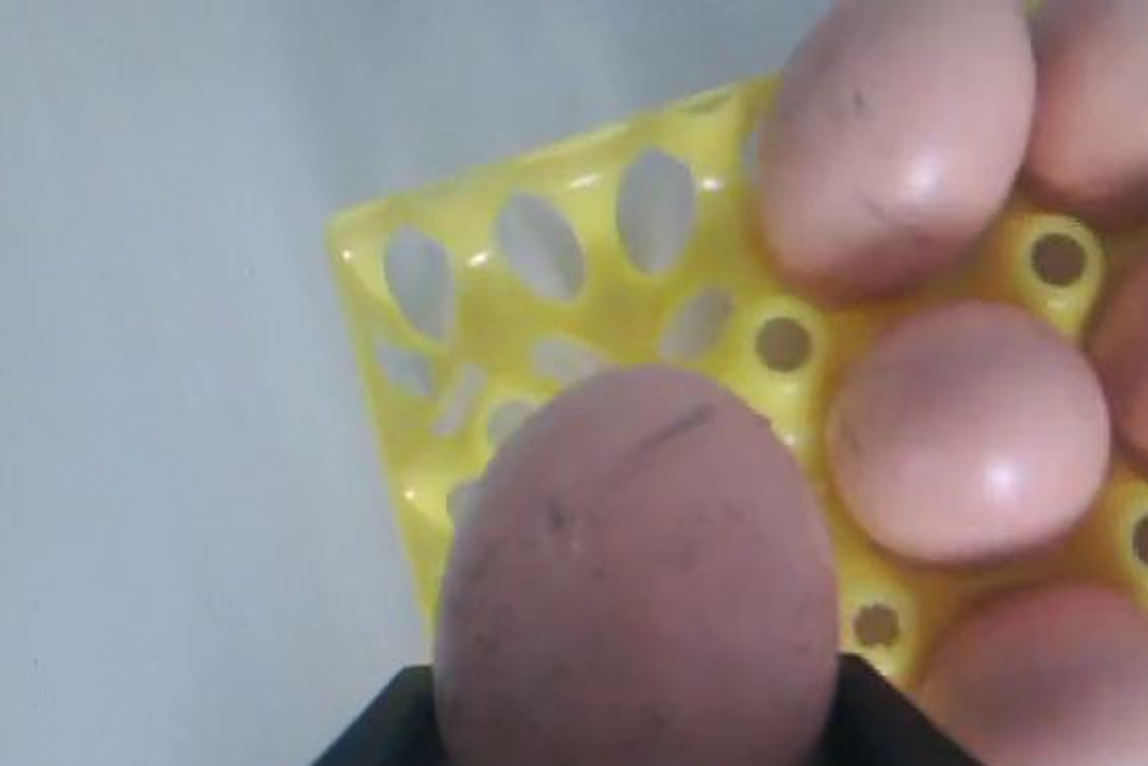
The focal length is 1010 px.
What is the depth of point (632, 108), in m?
0.230
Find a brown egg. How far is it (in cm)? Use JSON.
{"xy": [895, 124], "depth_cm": 15.5}
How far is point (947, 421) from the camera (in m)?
0.149
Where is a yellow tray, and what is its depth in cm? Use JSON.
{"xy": [498, 283], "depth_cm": 18.7}
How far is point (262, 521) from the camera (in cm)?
22.2
